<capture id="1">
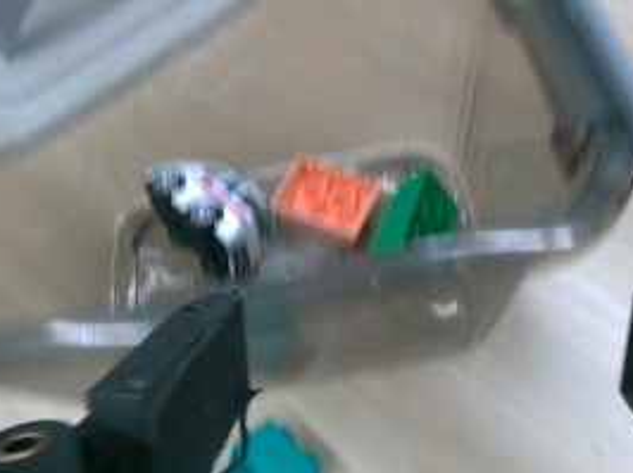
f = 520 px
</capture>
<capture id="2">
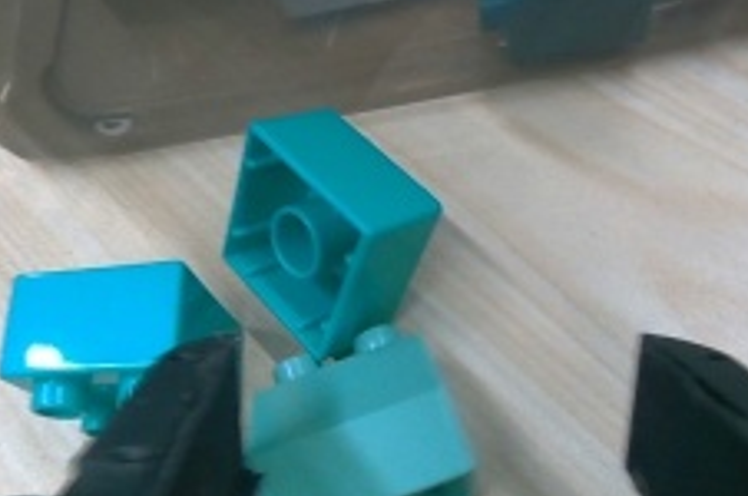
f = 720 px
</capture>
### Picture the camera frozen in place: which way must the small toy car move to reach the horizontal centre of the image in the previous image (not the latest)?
Right.

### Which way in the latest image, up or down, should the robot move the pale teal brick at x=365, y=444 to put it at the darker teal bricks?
Up.

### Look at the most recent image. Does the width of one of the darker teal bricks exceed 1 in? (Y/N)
Y.

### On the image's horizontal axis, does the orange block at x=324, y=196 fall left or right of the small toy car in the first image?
Right.

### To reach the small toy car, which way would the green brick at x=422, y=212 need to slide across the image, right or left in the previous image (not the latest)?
Left.

